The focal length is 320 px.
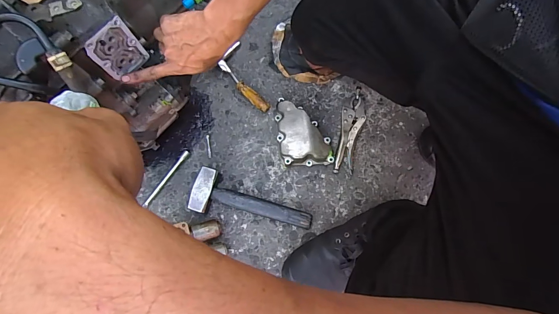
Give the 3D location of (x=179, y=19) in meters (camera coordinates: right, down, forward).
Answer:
(-0.140, -0.192, 0.441)

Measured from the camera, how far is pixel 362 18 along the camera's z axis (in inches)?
20.24

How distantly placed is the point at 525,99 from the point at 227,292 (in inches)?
15.18

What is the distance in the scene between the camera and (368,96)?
2.312ft

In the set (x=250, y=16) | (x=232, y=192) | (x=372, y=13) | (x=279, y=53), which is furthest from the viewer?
(x=279, y=53)

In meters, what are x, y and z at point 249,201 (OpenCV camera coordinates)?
(-0.060, 0.090, 0.639)

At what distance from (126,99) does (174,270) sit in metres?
0.50

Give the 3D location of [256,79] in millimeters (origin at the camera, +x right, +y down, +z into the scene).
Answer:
(-53, -179, 725)

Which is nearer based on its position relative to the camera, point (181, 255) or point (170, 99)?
point (181, 255)

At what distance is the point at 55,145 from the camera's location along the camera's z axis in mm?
98

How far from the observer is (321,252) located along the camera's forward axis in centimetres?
56.6

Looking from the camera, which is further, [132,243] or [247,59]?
[247,59]

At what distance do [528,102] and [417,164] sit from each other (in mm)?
338

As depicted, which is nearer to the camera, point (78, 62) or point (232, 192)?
point (78, 62)

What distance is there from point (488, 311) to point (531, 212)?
0.579ft

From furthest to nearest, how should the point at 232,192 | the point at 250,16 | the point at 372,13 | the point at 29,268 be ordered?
the point at 232,192, the point at 372,13, the point at 250,16, the point at 29,268

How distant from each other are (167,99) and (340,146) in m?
0.35

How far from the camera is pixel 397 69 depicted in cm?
46.4

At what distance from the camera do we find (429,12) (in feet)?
1.40

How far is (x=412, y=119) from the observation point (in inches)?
27.11

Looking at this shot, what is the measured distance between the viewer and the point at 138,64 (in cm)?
50.5

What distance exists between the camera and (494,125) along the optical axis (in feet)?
1.08

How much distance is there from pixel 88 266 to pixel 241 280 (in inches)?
1.51
